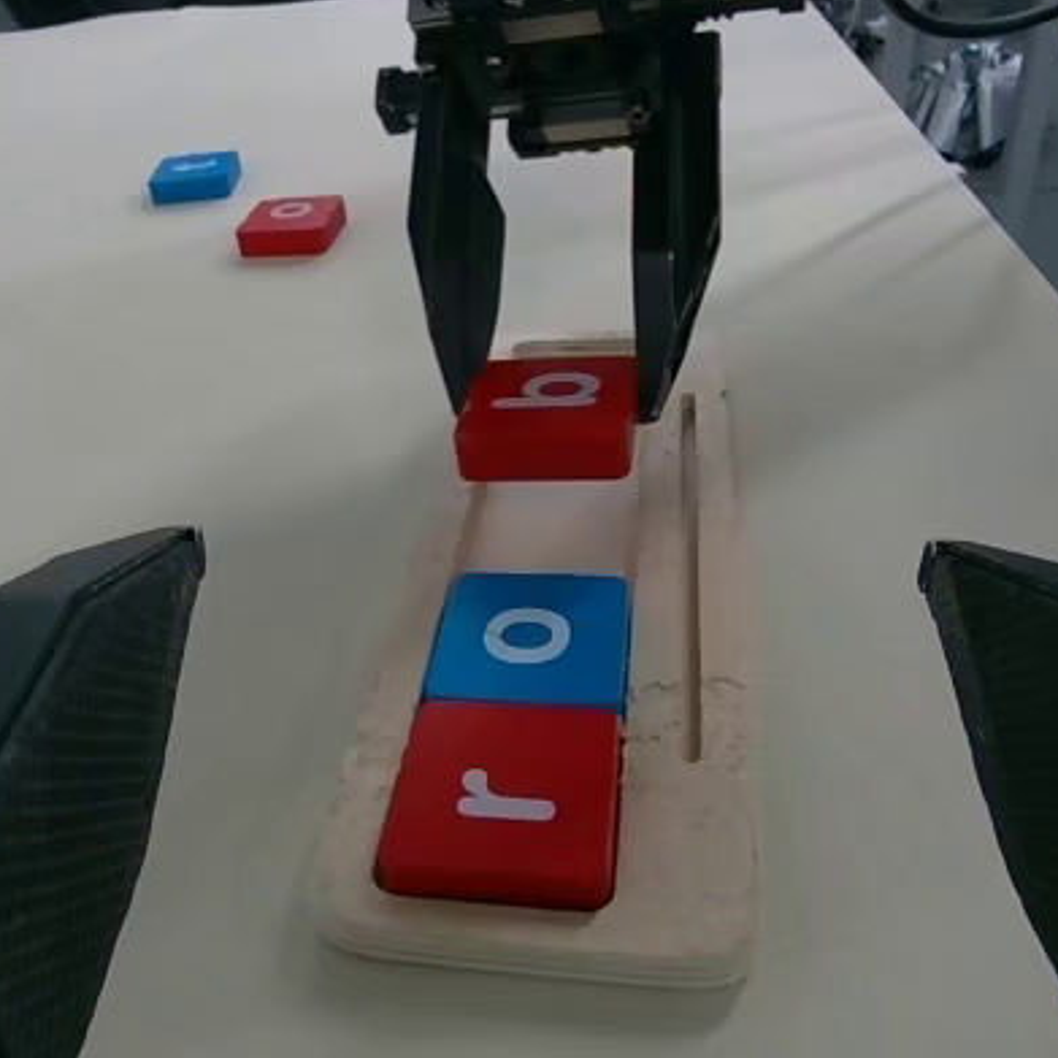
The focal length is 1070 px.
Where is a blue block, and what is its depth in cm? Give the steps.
Location: (526, 639)
Opposite edges: (440, 632), (629, 646)
Apparent size = √((629 − 440)² + (646 − 632)²) = 190 px
True size ≈ 2.9 cm
Depth = focal length × true size / apparent size = 1070 × 2.9 / 190 = 16.3 cm
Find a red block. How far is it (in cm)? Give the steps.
Location: (501, 815)
Opposite edges: (397, 793), (618, 812)
Apparent size = √((618 − 397)² + (812 − 793)²) = 222 px
True size ≈ 2.9 cm
Depth = focal length × true size / apparent size = 1070 × 2.9 / 222 = 14.0 cm
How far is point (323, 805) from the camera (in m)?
0.156
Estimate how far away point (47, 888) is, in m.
0.067
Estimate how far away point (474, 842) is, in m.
0.134
